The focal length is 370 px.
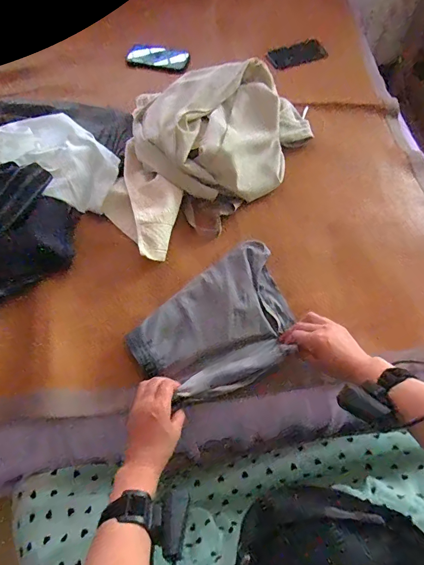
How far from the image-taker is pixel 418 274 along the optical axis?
2.257 ft

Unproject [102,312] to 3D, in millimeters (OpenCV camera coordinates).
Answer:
(-197, 54, 656)

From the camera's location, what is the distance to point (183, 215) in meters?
0.74

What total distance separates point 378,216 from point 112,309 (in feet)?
1.84

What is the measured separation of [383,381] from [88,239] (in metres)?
0.57

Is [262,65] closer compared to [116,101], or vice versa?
[262,65]

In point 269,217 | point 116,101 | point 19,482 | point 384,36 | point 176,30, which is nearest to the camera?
point 19,482

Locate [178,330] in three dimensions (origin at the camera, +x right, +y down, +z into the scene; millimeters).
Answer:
(-55, 80, 610)

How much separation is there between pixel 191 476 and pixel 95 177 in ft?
1.93

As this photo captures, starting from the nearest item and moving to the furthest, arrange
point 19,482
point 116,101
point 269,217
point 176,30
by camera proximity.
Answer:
point 19,482
point 269,217
point 116,101
point 176,30

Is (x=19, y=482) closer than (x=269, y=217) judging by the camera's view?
Yes

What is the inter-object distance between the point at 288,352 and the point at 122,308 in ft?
0.98

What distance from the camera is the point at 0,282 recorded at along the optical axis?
657 mm

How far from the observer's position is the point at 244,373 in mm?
571

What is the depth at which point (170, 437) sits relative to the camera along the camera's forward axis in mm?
504

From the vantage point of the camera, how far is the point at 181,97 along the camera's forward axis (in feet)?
2.59

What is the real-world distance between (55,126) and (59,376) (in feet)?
1.68

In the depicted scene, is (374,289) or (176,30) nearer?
(374,289)

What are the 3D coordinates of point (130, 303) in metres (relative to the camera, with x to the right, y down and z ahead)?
(-0.146, 0.037, 0.661)

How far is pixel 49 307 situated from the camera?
0.65 metres

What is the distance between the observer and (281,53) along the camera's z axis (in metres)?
1.03

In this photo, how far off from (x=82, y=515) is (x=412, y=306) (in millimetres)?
630

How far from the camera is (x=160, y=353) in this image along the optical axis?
60.3 centimetres
